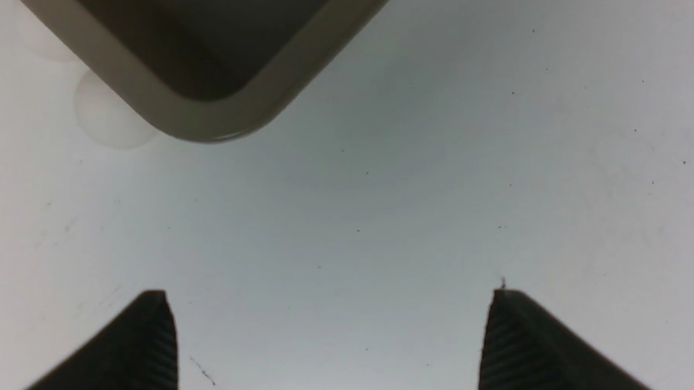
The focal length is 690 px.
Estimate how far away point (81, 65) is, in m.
0.338
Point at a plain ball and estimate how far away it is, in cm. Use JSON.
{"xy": [109, 121], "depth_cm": 31.7}
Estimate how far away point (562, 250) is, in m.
0.304
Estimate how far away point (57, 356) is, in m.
0.323
